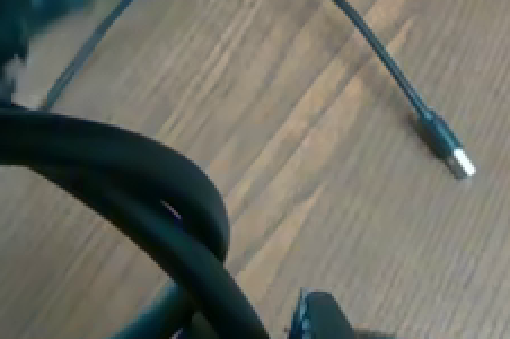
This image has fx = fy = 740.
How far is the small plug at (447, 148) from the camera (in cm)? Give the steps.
Real size ≈ 3.4 cm
Opposite edges: (425, 118), (468, 176)
Size in the image = √((468 - 425)² + (176 - 118)²) = 72 px
Depth = focal length × real size / size in the image = 740 × 3.4 / 72 = 34.9 cm
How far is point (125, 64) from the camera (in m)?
0.40
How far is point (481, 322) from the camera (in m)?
0.31
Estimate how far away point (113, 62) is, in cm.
40.6
